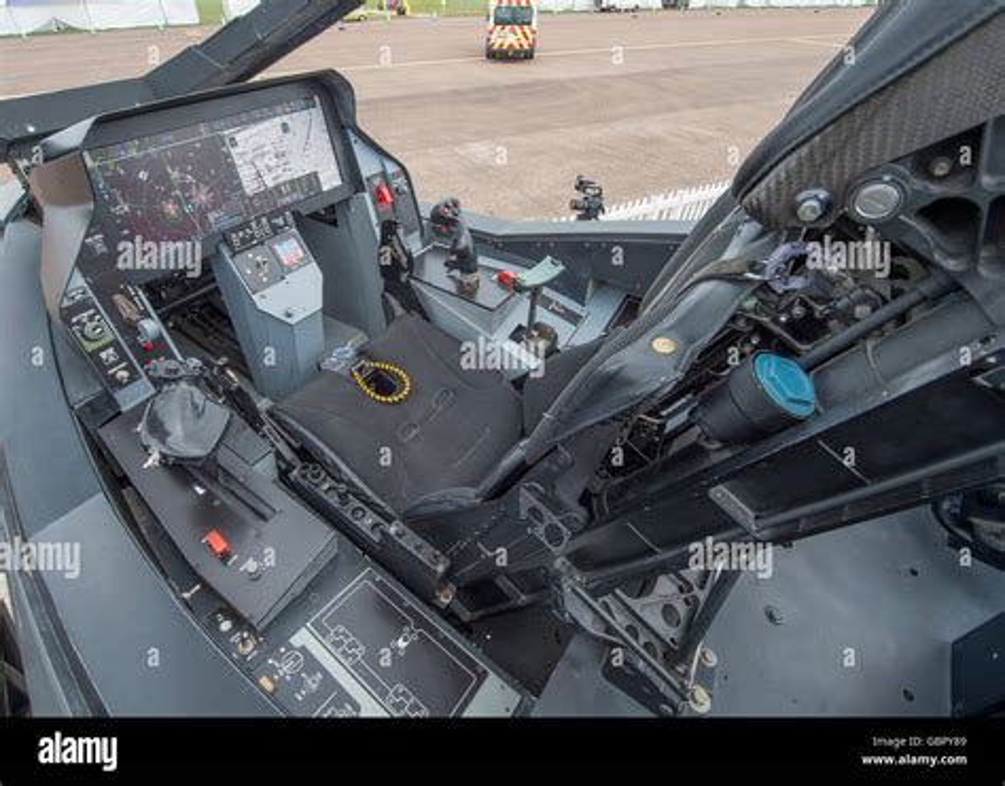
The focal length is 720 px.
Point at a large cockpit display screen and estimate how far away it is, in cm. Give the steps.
Location: (215, 172)
Edges: (98, 200), (331, 145)
Span in pixels = √((331 − 98)² + (200 − 145)²) = 239 px
Physical span ≈ 46.6 cm
Distance = focal length × physical span / span in pixels = 720 × 46.6 / 239 = 140.4 cm
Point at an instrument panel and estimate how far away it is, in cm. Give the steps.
Location: (196, 210)
Edges: (73, 333), (323, 83)
Span in pixels = √((323 − 73)² + (333 − 83)²) = 354 px
Physical span ≈ 66.7 cm
Distance = focal length × physical span / span in pixels = 720 × 66.7 / 354 = 135.7 cm
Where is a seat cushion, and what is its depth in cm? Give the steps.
Location: (418, 424)
Edges: (278, 412), (520, 420)
Span in pixels = √((520 − 278)² + (420 − 412)²) = 242 px
Physical span ≈ 44.9 cm
Distance = focal length × physical span / span in pixels = 720 × 44.9 / 242 = 133.6 cm
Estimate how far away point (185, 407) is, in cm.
102.3
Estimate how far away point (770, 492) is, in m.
0.75
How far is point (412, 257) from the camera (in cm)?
175.3
